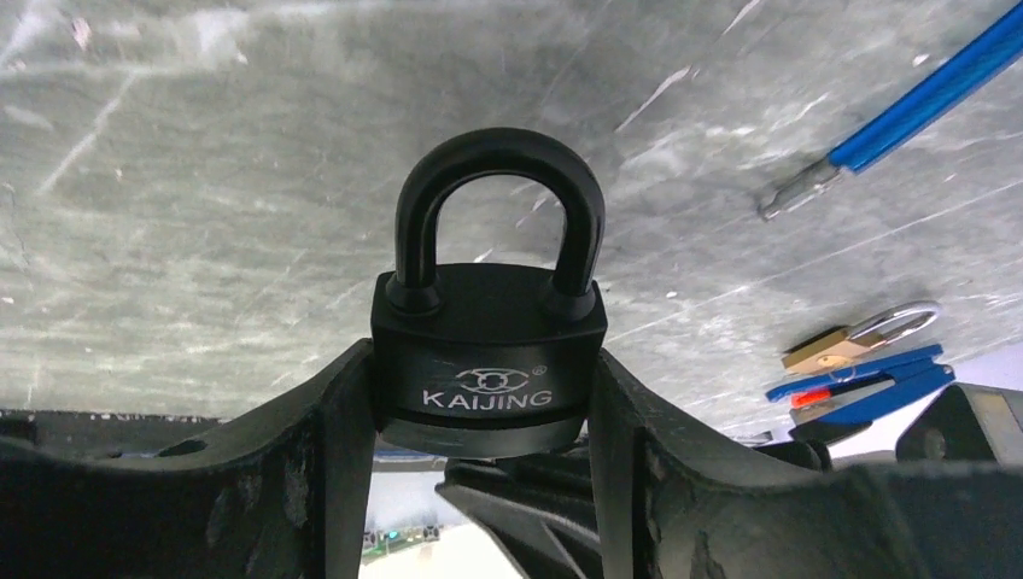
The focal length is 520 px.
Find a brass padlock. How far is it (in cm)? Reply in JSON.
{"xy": [851, 343], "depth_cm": 37.0}
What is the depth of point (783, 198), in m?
0.21
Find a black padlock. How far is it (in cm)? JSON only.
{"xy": [487, 328], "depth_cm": 11.4}
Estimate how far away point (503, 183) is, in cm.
18.3
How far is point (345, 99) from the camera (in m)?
0.14
